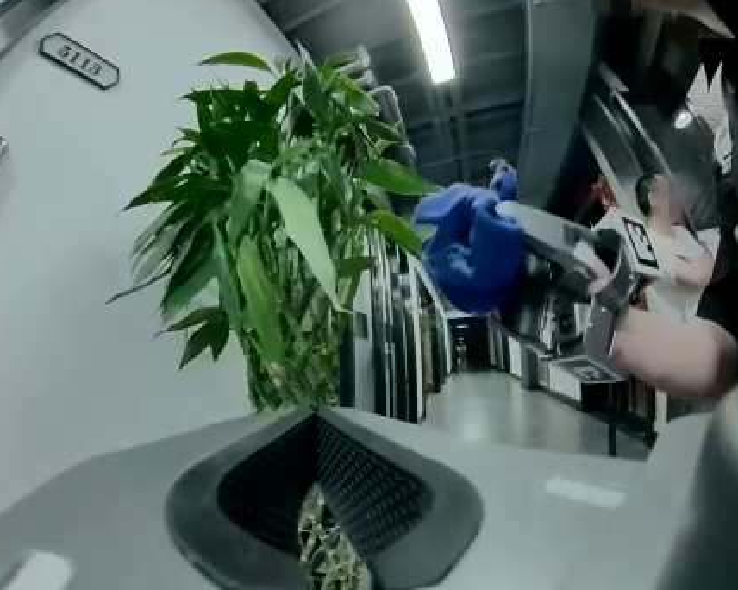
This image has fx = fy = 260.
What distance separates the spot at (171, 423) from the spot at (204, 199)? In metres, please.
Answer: Around 0.563 metres, point to point.
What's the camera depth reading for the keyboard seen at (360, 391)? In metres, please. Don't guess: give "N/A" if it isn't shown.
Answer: N/A
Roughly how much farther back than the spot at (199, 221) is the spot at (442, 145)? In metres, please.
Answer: by 2.413 metres
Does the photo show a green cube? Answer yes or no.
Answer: no
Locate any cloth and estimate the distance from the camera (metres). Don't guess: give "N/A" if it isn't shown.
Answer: (471, 245), 0.208 metres
